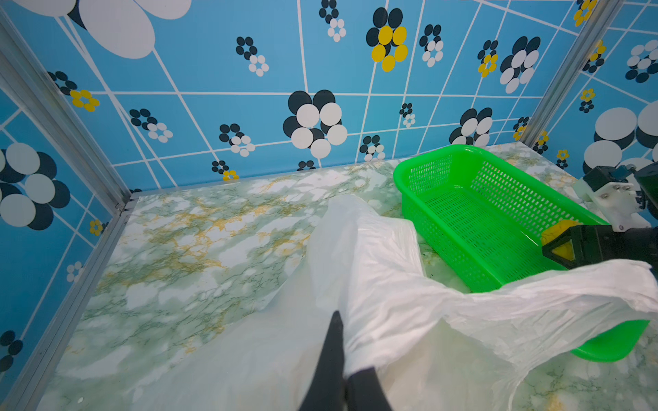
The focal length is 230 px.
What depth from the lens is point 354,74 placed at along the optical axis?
526mm

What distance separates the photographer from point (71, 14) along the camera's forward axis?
35.1cm

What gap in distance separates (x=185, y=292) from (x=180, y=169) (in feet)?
0.96

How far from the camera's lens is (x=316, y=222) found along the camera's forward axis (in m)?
0.48

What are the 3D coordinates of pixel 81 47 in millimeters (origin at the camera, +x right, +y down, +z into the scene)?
(-428, -217, 374)

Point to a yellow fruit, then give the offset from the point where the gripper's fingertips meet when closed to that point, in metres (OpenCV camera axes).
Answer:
(560, 233), offset (0.373, 0.019, 0.300)

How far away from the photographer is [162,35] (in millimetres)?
393

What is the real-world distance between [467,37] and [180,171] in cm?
74.1

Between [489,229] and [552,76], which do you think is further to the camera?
[552,76]

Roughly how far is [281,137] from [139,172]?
12.69 inches

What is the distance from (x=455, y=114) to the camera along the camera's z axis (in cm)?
67.0

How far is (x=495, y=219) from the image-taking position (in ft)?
1.66

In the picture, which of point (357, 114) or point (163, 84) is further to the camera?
point (357, 114)

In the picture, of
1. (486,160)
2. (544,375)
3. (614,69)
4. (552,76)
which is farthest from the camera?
(552,76)

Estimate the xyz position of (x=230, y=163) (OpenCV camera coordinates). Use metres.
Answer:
(-0.277, -0.064, 0.566)

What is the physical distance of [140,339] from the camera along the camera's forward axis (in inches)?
12.54

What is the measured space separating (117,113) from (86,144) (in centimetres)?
8.4

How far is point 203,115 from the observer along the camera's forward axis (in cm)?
48.7
